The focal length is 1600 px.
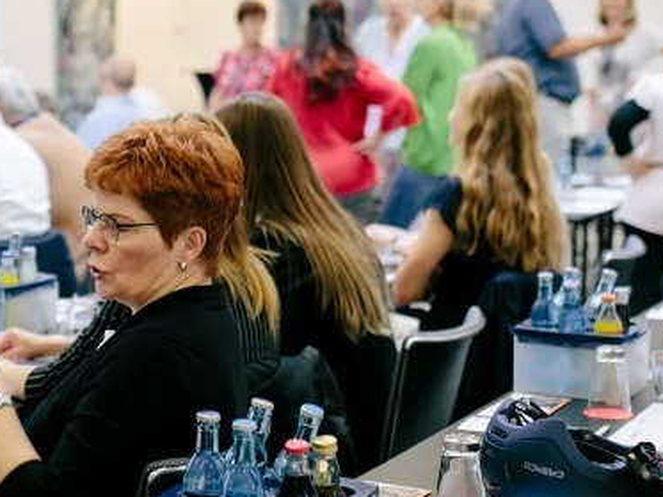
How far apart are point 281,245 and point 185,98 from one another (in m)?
12.4

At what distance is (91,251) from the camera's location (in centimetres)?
261

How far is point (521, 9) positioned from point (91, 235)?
7264 mm

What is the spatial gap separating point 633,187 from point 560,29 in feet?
9.92

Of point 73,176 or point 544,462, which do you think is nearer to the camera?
point 544,462

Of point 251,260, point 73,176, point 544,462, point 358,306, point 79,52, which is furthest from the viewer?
point 79,52

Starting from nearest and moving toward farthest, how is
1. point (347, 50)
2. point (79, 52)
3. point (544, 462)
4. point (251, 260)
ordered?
point (544, 462) → point (251, 260) → point (347, 50) → point (79, 52)

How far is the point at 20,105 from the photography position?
6977mm

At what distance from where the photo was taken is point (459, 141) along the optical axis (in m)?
4.53

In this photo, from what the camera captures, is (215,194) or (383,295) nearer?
(215,194)

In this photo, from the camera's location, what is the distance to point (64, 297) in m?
4.81

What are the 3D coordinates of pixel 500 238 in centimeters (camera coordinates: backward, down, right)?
(-439, -3, 45)

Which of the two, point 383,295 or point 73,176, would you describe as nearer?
point 383,295

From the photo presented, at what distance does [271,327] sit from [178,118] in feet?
1.86

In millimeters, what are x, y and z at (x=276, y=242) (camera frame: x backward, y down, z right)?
(-3906, -15, -135)

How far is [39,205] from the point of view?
5080mm

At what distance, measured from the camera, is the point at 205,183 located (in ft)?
8.67

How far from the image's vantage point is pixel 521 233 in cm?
439

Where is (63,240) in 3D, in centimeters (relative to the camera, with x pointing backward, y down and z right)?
(-481, -2, -82)

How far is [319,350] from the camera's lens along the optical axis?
3886mm

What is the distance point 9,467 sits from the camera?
238cm

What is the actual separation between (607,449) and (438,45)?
19.4ft

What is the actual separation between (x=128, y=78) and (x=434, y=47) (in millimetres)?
2388
